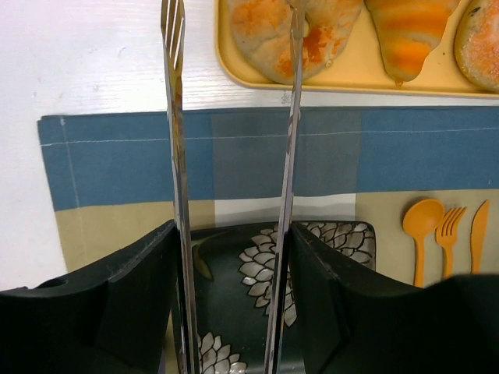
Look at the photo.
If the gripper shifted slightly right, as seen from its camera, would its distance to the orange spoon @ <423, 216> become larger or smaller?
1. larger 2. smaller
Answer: 2
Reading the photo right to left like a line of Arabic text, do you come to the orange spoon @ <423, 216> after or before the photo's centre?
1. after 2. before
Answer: 2
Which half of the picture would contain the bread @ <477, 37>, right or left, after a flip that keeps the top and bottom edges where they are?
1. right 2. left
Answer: 2
